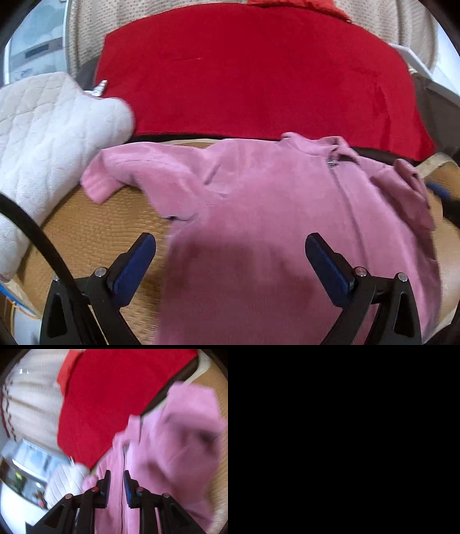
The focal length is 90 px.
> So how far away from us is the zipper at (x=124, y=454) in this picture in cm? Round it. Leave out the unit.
28
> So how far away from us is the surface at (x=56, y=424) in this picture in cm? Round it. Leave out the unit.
95
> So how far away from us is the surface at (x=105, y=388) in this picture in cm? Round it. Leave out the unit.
35
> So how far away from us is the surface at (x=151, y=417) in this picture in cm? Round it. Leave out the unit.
22
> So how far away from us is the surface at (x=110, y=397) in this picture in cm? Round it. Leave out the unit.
36
